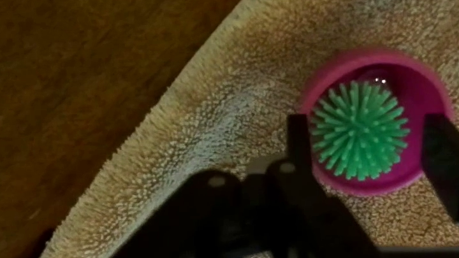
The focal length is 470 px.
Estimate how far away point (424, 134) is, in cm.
16.4
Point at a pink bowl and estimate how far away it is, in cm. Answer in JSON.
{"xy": [381, 64], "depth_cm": 17.5}
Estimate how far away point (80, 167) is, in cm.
21.6
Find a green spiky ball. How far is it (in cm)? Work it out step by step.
Location: (359, 131)
Endpoints: (353, 81), (366, 178)
Size in the image = √((366 − 353)² + (178 − 81)²) = 98 px
Physical size ≈ 3.8 cm
Distance = focal length × physical size / size in the image = 470 × 3.8 / 98 = 18.2 cm
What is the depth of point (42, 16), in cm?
18.6
